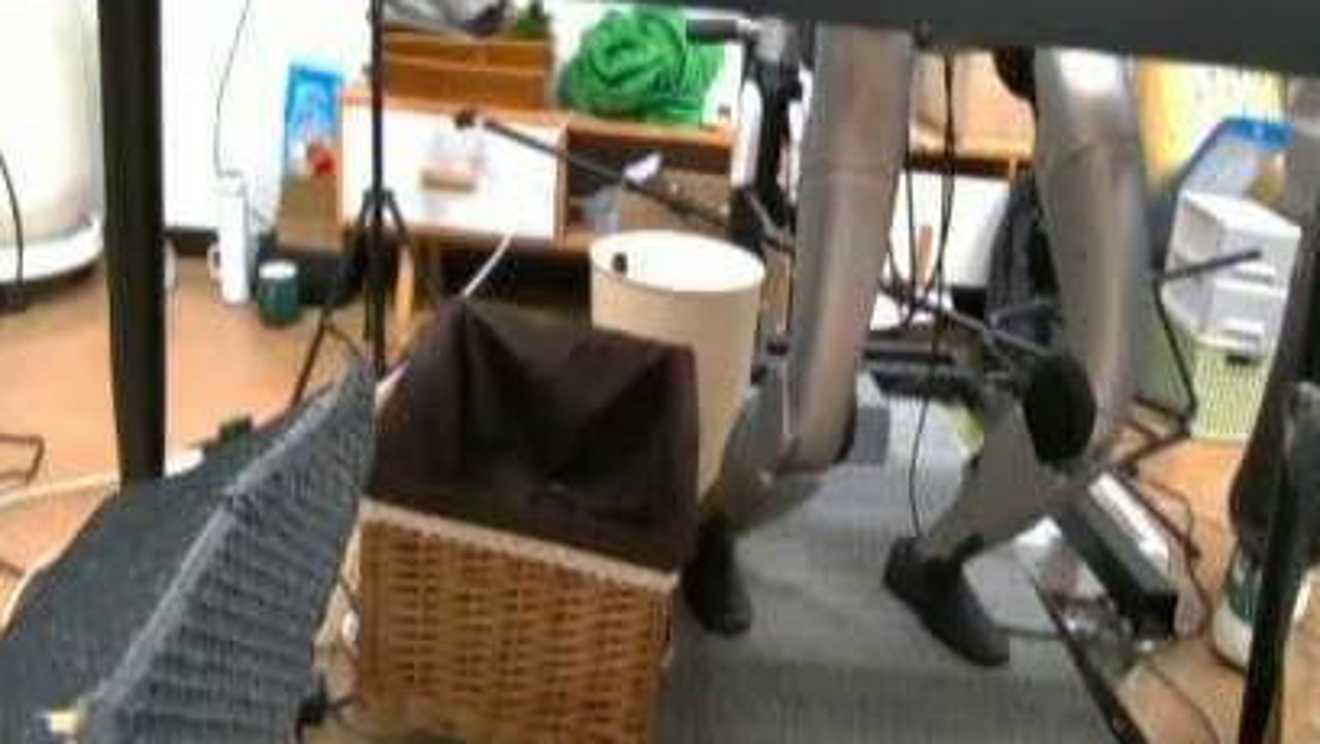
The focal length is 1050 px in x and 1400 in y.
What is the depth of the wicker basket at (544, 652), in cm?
98.7
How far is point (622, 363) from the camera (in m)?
1.328
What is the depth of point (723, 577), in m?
1.293
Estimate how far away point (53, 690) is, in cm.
7.3
